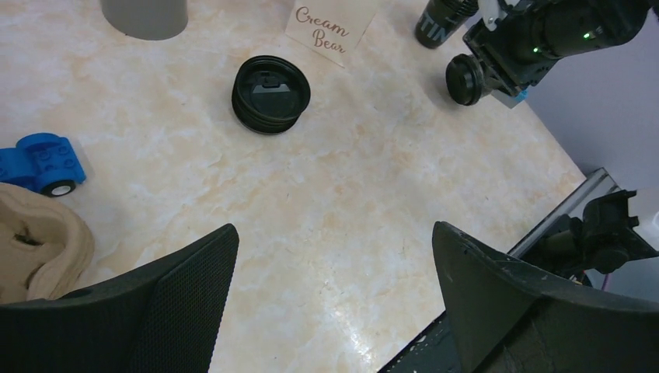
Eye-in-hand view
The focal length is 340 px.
the blue toy car left-right relation to gripper:
Left.
the blue toy car ahead of fingertips along the gripper's pointing direction:
14.1 centimeters.
